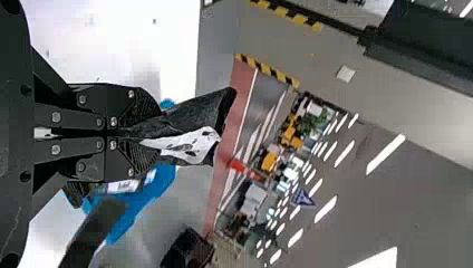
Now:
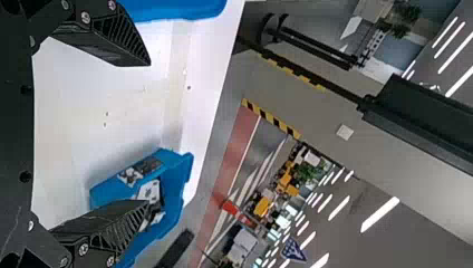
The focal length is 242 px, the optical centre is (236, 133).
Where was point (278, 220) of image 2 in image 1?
[286, 172]
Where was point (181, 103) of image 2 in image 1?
[148, 41]
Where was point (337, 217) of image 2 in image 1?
[343, 162]
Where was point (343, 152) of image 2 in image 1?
[345, 95]
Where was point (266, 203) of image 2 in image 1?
[272, 158]
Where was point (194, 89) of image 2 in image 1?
[161, 22]
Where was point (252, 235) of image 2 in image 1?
[262, 188]
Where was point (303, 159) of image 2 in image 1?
[306, 110]
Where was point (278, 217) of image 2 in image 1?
[285, 169]
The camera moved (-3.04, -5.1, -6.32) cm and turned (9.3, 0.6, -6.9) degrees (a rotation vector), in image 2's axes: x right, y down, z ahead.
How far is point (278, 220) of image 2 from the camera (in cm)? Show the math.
Match in image 1: (286, 172)
Lens distortion: small
With the camera's turn undone = (286, 172) rotated by (-9.3, -0.6, 6.9) degrees = (278, 219)
Parallax in y = 219 - 220 = -1 px, too small to triangulate
Depth by eye ≈ 876.6 cm
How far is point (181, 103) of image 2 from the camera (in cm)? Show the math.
Match in image 1: (148, 41)
Lens distortion: small
With the camera's turn undone = (148, 41) rotated by (-9.3, -0.6, 6.9) degrees = (158, 74)
Parallax in y = 74 - 103 = -29 px
Pixels from centre = 74 - 133 = -59 px
Depth = (focal length × move down - pixels from centre × move ahead) / parallax = (242 × (-5.1) - (-59) × (-6.32)) / (-29) = (-1234.2 - 372.88) / (-29) = -1607.08 / (-29) = 55.4 cm
